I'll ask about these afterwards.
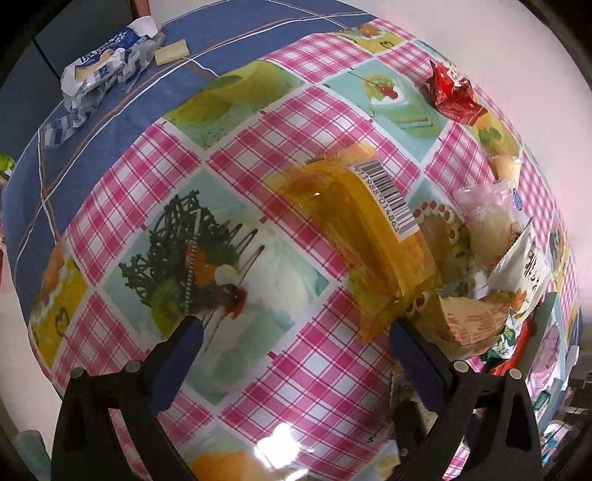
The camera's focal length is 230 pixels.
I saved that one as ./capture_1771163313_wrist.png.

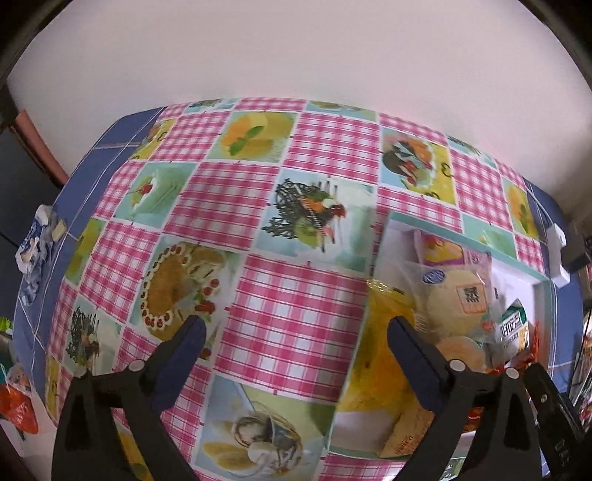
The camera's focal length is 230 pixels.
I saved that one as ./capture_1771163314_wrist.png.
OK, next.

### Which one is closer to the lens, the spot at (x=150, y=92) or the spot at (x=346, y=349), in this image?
the spot at (x=346, y=349)

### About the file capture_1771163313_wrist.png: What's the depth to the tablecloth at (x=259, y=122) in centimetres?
roughly 15.0 centimetres

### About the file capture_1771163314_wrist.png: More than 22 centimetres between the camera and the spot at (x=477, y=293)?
no

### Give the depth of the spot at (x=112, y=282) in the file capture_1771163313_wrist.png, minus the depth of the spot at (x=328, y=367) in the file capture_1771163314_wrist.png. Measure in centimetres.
-6.3 centimetres

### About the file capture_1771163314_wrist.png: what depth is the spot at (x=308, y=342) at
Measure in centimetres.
roughly 19.3 centimetres

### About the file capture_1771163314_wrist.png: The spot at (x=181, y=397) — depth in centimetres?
roughly 17.0 centimetres

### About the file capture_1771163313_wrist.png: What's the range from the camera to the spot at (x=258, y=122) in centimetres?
roughly 15.0 centimetres

